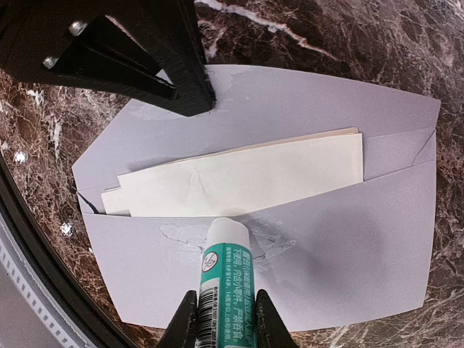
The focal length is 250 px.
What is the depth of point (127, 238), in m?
0.149
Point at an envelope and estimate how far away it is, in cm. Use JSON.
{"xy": [342, 255], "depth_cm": 11.9}
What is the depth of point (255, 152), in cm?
12.1
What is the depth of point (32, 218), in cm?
17.6
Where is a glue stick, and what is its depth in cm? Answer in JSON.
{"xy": [226, 307], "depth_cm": 7.7}
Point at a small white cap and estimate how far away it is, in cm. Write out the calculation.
Pixel: (225, 230)
Edge pixels: (207, 232), (248, 233)
Span in the image = √((248 − 207)² + (233 − 232)²) = 41 px
Physical span ≈ 1.9 cm
Depth = focal length × physical span ÷ span in the image = 250 × 1.9 ÷ 41 = 11.6 cm
